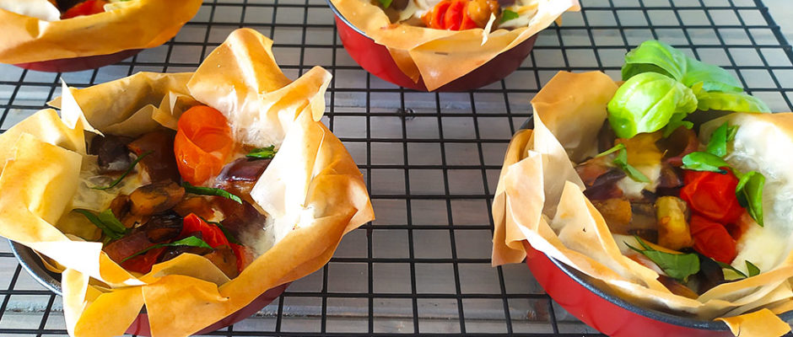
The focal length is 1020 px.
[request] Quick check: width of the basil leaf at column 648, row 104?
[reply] 0.9 inches.
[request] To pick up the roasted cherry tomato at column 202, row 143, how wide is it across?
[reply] 0.9 inches.
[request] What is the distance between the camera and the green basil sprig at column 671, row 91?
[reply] 15.7 inches.
